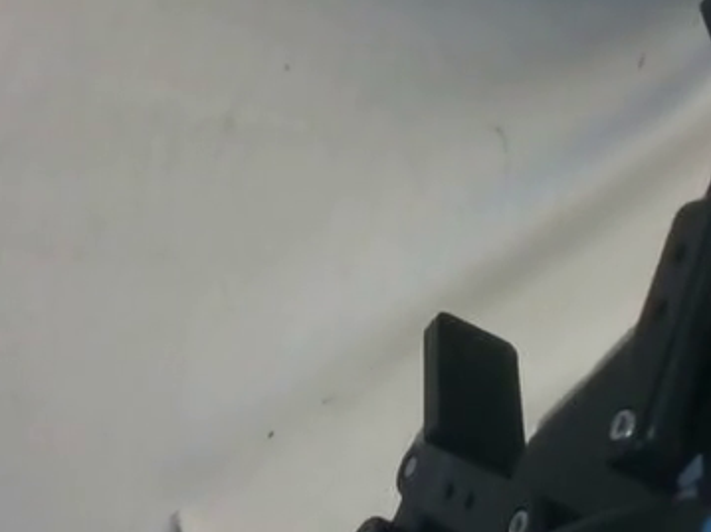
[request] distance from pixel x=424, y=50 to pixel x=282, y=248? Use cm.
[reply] approx. 11.7 cm
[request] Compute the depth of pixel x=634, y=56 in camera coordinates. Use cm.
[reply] approx. 58.3 cm
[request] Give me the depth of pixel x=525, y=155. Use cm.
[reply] approx. 59.4 cm
